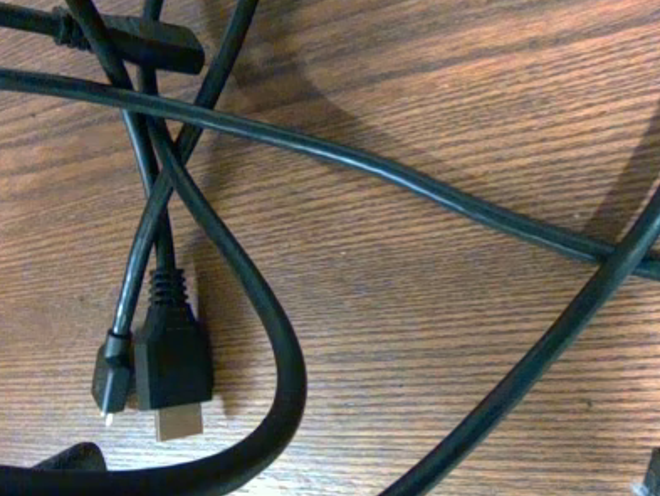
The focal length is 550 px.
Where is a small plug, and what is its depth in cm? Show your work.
Pixel: (173, 360)
Edges: (169, 271), (176, 437)
Size in the image = sqrt((176 - 169)^2 + (437 - 271)^2) = 166 px
Actual size: about 5.2 cm
Distance = focal length * actual size / size in the image = 550 * 5.2 / 166 = 17.2 cm
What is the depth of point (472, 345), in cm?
14.0
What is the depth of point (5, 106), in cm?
22.1
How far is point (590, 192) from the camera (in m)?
0.13
